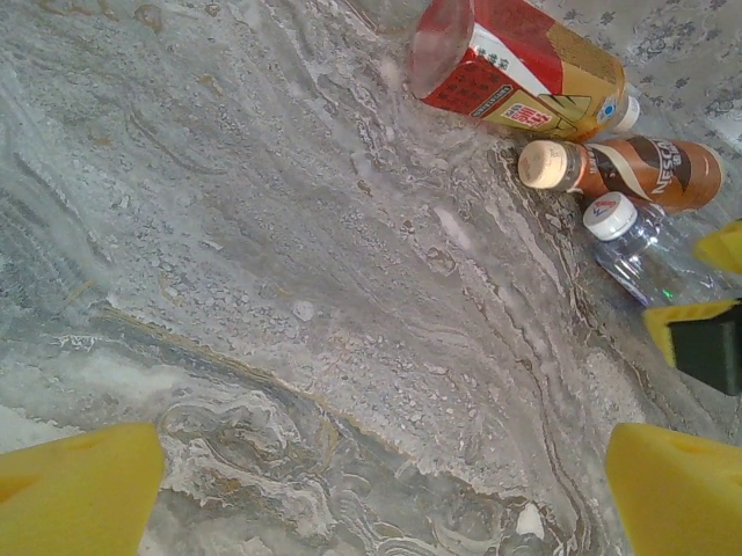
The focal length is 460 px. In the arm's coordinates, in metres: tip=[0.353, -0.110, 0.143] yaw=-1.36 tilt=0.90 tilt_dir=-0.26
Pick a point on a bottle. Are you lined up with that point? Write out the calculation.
Bottle: at (490, 60)
Spot straight below the gripper: (241, 441)
Offset right in the picture ≈ 0.105 m
Offset up in the picture ≈ 0.203 m
Picture right, in the arm's axes = (cos(yaw), sin(yaw)) = (cos(-1.36), sin(-1.36)) = (0.209, -0.978)
Picture up, in the arm's axes = (-sin(yaw), cos(yaw)) = (0.978, 0.209)
Move = offset right * picture right + offset up * picture up = 0.105 * (0.209, -0.978) + 0.203 * (0.978, 0.209) = (0.220, -0.060) m
Goal = tip + move = (0.353, -0.110) + (0.220, -0.060) = (0.573, -0.170) m
Distance to move = sqrt(0.220^2 + (-0.060)^2) = 0.228 m
Lined up (within 0.02 m)? 0.228 >= 0.02, so no
